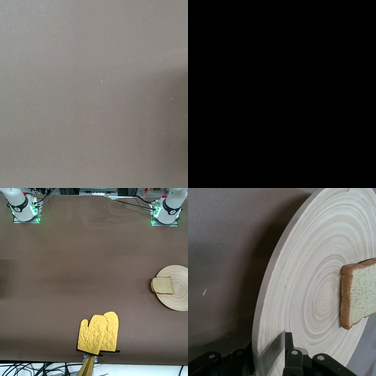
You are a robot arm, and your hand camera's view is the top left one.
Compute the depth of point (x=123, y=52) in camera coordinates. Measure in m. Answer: 0.52 m
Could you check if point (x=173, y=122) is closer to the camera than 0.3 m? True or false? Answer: false
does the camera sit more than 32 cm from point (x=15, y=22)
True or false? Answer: true
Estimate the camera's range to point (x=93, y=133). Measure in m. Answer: 0.54 m
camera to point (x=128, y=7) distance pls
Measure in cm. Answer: 51 cm
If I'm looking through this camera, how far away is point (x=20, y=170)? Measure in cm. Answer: 56 cm
